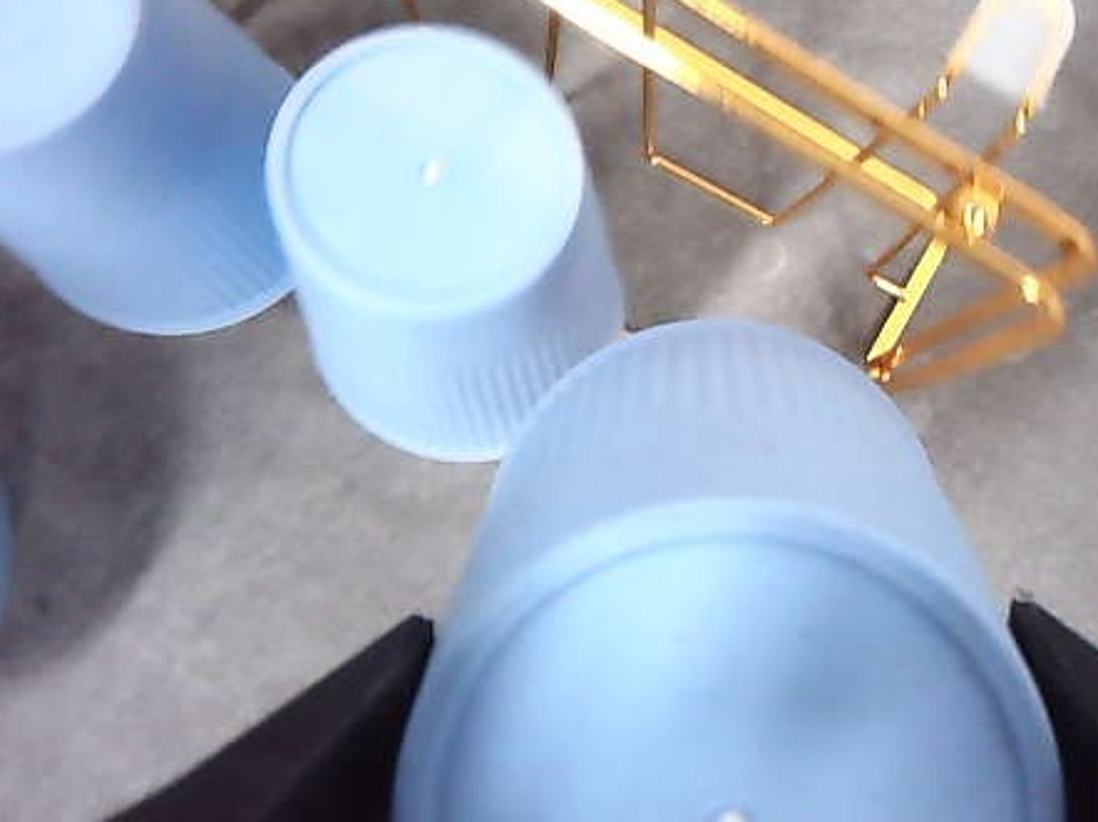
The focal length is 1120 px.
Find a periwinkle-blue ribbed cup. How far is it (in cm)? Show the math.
Location: (729, 733)
Edge pixels: (438, 650), (1012, 650)
Span in pixels = 1012 - 438 = 574 px
Real span: about 4.7 cm
Distance = focal length * real span / span in pixels = 1120 * 4.7 / 574 = 9.2 cm
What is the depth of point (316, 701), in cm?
10.0
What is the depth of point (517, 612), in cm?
9.0
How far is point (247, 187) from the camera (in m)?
0.252
